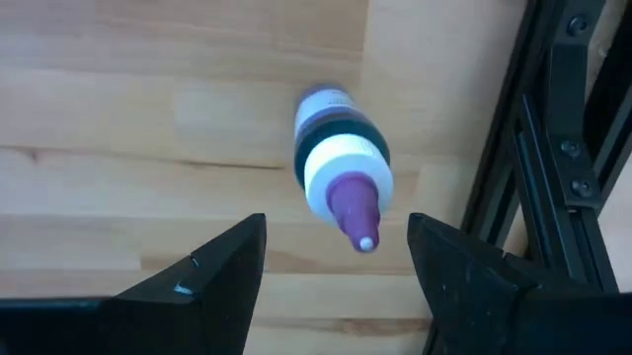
<question>Compute the depth of the purple-tipped white-capped bottle at (339, 170) in camera coordinates. No need to be exact.</question>
<answer>approximately 9cm</answer>
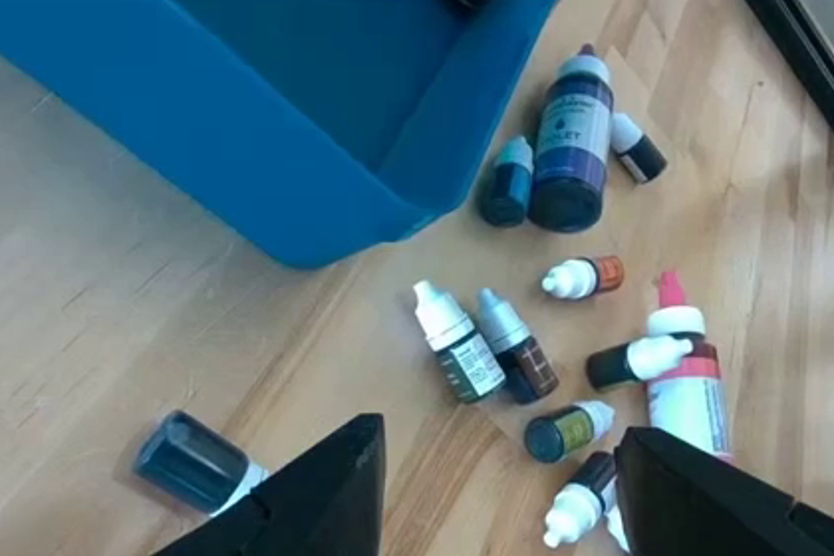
<question>Compute the depth of the lone blue vial in camera coordinates. No need to be exact.</question>
<answer>approximately 17cm</answer>
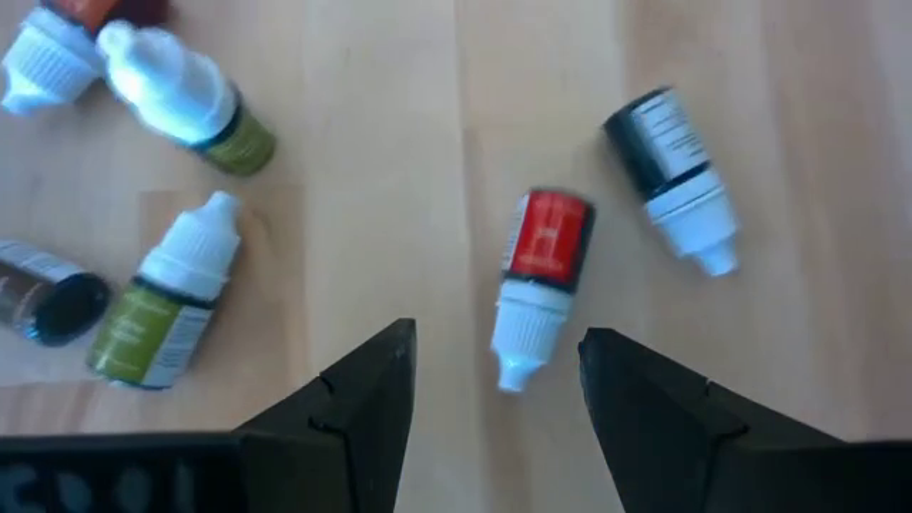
<question>Compute the depth of the red food coloring bottle at (539, 257) in camera coordinates. No need to be exact.</question>
<answer>approximately 11cm</answer>
